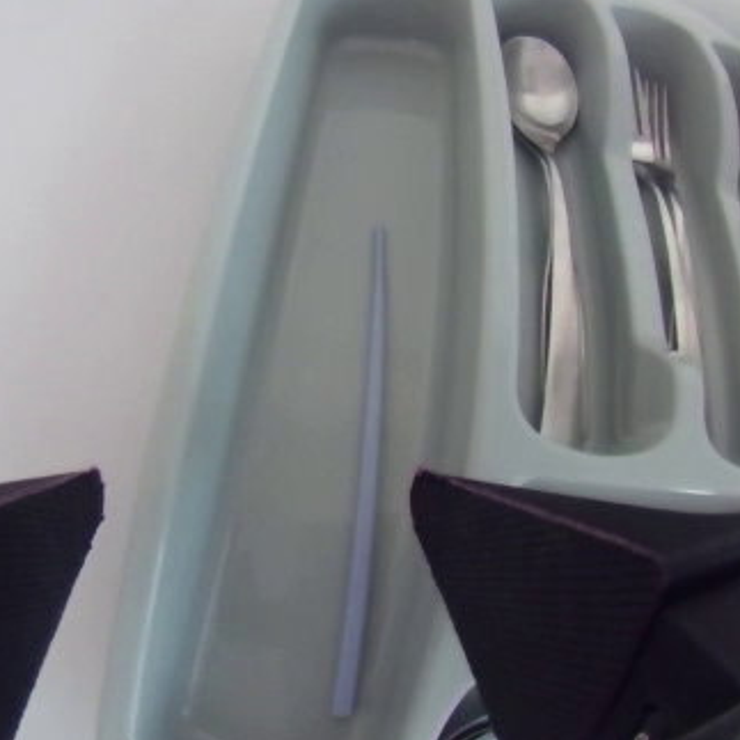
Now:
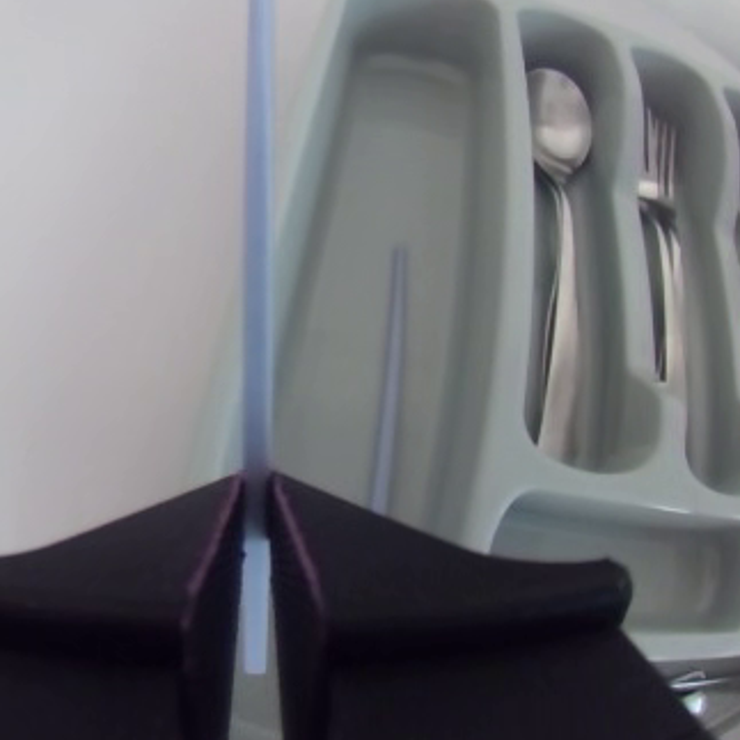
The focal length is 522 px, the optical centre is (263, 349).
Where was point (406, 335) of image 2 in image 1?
[391, 322]
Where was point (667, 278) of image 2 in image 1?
[671, 243]
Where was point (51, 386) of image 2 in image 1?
[25, 398]
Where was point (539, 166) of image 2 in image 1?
[523, 134]
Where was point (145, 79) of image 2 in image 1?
[115, 84]
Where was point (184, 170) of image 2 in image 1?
[154, 170]
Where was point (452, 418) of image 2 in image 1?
[444, 407]
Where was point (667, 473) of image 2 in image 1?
[687, 450]
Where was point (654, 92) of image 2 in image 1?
[639, 52]
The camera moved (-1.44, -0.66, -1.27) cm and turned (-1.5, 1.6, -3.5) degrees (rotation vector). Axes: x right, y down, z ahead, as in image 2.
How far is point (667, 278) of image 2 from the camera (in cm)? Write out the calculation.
Match in image 1: (671, 243)
Lens distortion: too large to triangulate
Depth ≈ 18.8 cm
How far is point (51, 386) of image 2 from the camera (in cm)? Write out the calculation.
Match in image 1: (25, 398)
Lens distortion: too large to triangulate
Depth ≈ 20.9 cm
